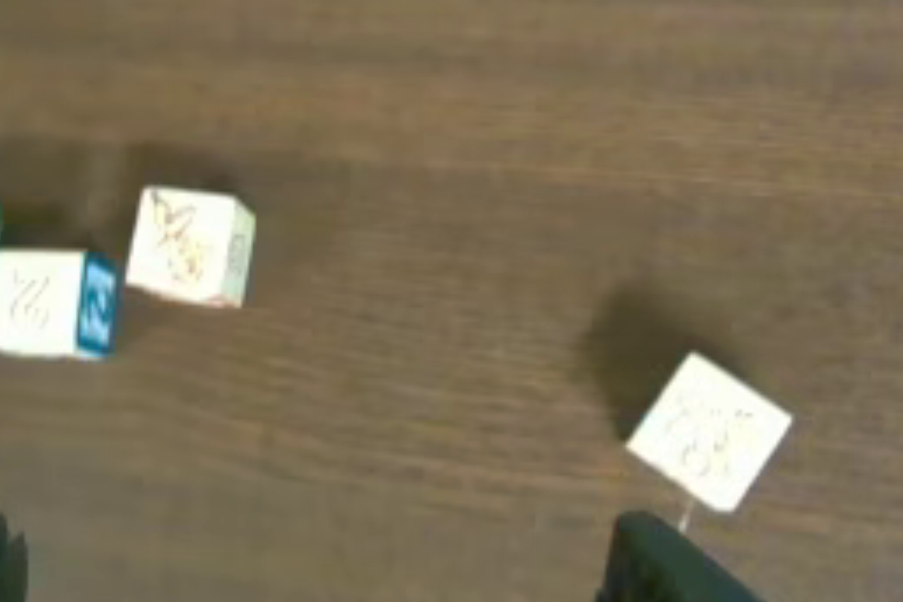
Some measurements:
direction to move the pale block located at [712, 432] to reach the pale cube located at [190, 225], left or right: left
The vertical direction in the picture that takes the pale cube located at [190, 225] to the pale block located at [712, 432] is down.
